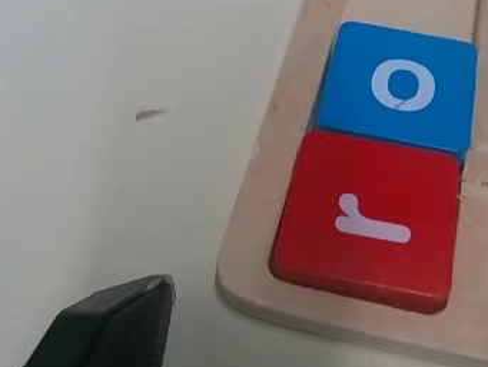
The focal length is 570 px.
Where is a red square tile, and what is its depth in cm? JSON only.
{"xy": [371, 211], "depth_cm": 10.7}
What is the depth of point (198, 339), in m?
0.108
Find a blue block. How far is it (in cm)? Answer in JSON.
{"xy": [399, 85], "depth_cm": 12.2}
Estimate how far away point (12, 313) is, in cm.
10.9
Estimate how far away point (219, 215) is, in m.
0.121
